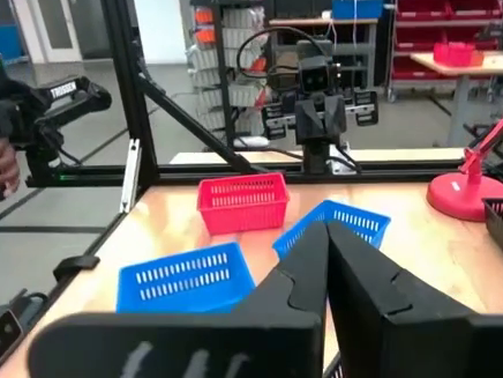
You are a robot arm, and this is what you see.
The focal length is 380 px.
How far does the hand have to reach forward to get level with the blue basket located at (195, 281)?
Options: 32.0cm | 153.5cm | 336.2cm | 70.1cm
32.0cm

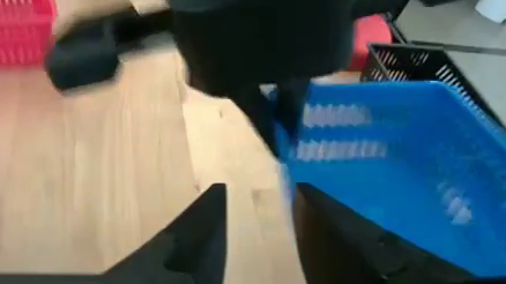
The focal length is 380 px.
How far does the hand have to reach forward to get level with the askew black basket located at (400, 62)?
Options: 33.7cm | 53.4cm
33.7cm

